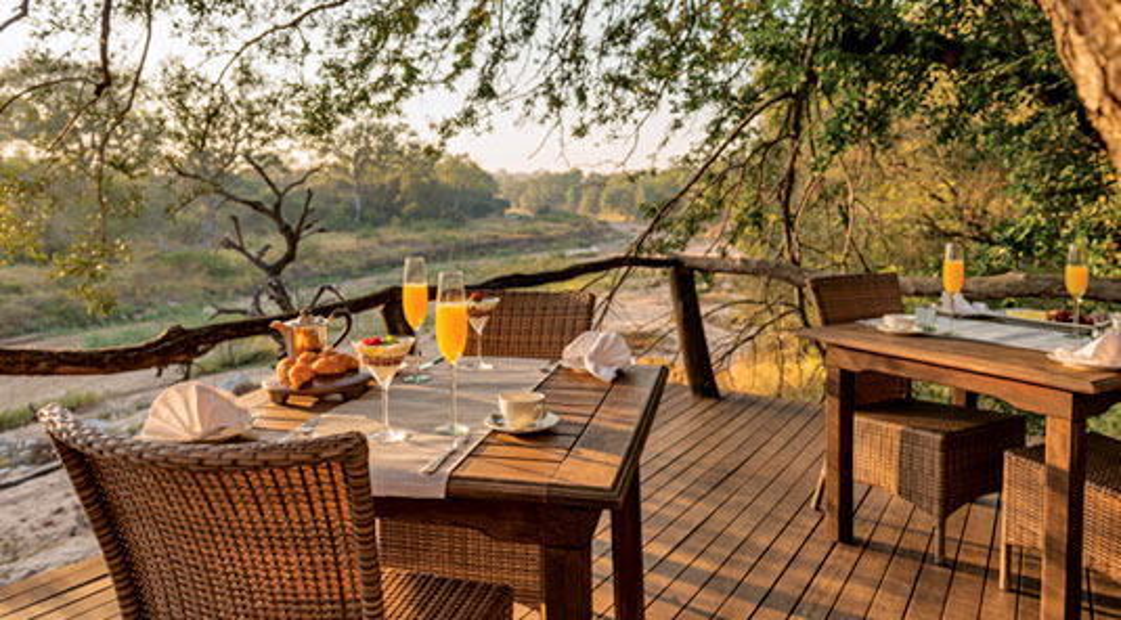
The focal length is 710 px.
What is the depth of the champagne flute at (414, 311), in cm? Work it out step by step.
Edges: (414, 256), (415, 383)
Real span across the view ≈ 28.6 cm
Span in pixels = sqrt((415 - 414)^2 + (383 - 256)^2) = 127 px
Depth = focal length * real span / span in pixels = 710 * 28.6 / 127 = 159.9 cm
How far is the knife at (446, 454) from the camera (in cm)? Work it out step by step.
Edges: (425, 474), (468, 434)
Real span across the view ≈ 10.3 cm
Span in pixels = sqrt((468 - 425)^2 + (474 - 434)^2) = 59 px
Depth = focal length * real span / span in pixels = 710 * 10.3 / 59 = 123.9 cm
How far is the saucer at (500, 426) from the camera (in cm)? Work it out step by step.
Edges: (483, 424), (559, 422)
Real span across the view ≈ 14.9 cm
Span in pixels = sqrt((559 - 483)^2 + (424 - 422)^2) = 76 px
Depth = focal length * real span / span in pixels = 710 * 14.9 / 76 = 139.2 cm
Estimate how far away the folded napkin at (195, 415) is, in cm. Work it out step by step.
Edges: (141, 426), (252, 426)
Real span across the view ≈ 20.4 cm
Span in pixels = 252 - 141 = 111 px
Depth = focal length * real span / span in pixels = 710 * 20.4 / 111 = 130.5 cm
